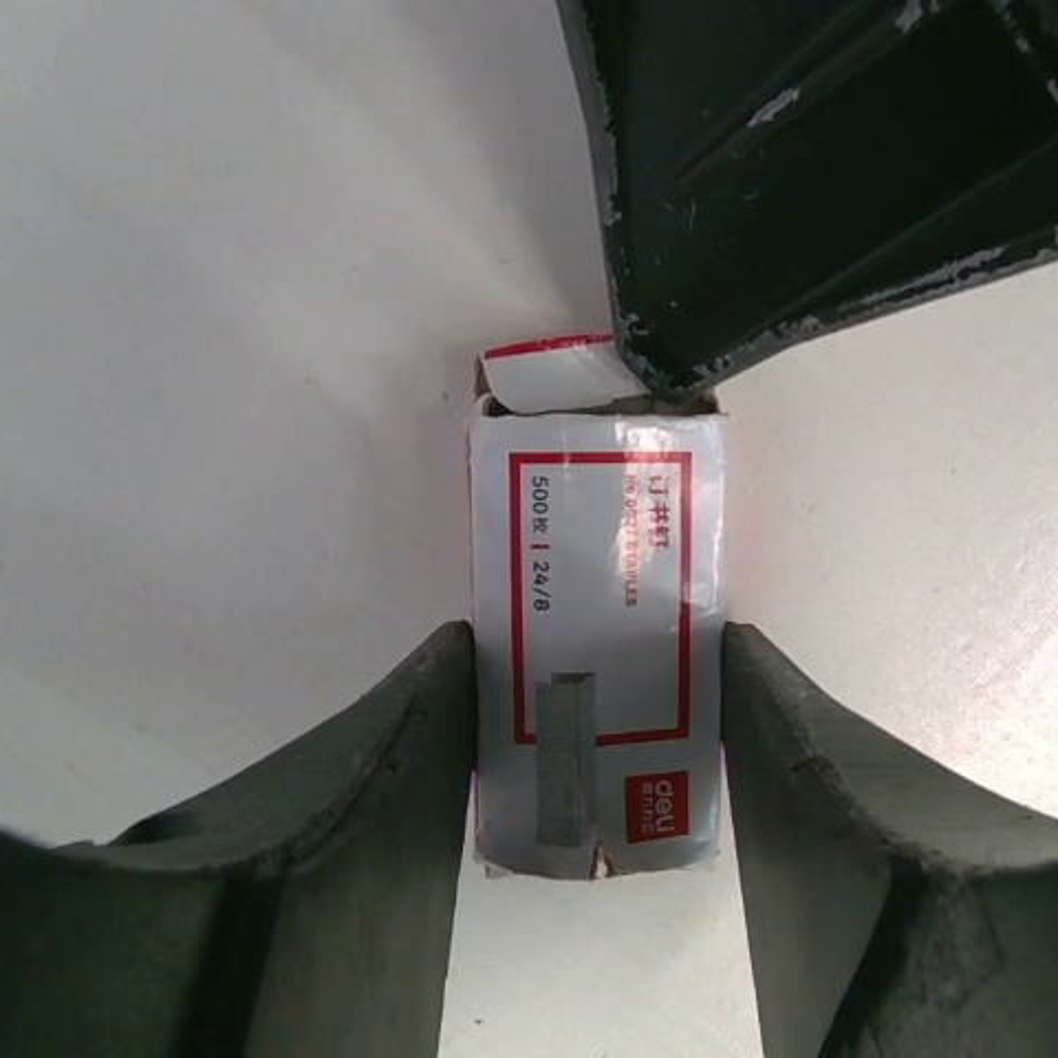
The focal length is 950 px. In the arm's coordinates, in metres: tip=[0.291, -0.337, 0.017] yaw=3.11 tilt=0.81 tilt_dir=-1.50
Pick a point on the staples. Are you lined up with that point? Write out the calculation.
Staples: pixel (596, 596)
Where the gripper would land if lowered straight down: (598, 647)
Error right in the image ≈ 0.001 m
Error up in the image ≈ 0.011 m
Image right, in the arm's axes = (cos(yaw), sin(yaw)) = (cos(3.11), sin(3.11)) = (-1.000, 0.032)
Image up, in the arm's axes = (-sin(yaw), cos(yaw)) = (-0.032, -1.000)
Move = error right · image right + error up · image up = 0.001 · (-1.000, 0.032) + 0.011 · (-0.032, -1.000) = (-0.001, -0.011) m
Target = tip + move = (0.291, -0.337) + (-0.001, -0.011) = (0.290, -0.348) m
Distance to move = √((-0.001)² + (-0.011)²) = 0.011 m
Lined up (within 0.02 m)? 0.011 < 0.02, so yes
